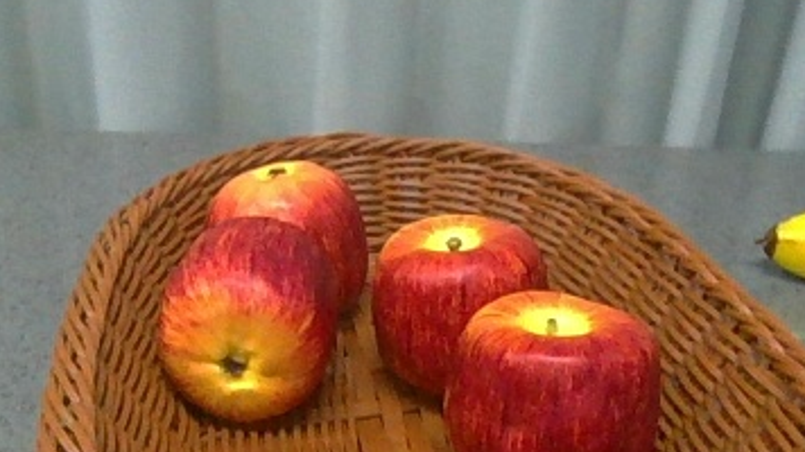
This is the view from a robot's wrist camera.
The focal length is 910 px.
Question: Where would the red apple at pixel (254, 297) land, bottom or top, once the image is given a quarter-turn counterclockwise?
[1] bottom
[2] top
Answer: 1

Question: Would taping a card over the right half of the image leave the red apple mostly uncovered?
[1] yes
[2] no
Answer: 1

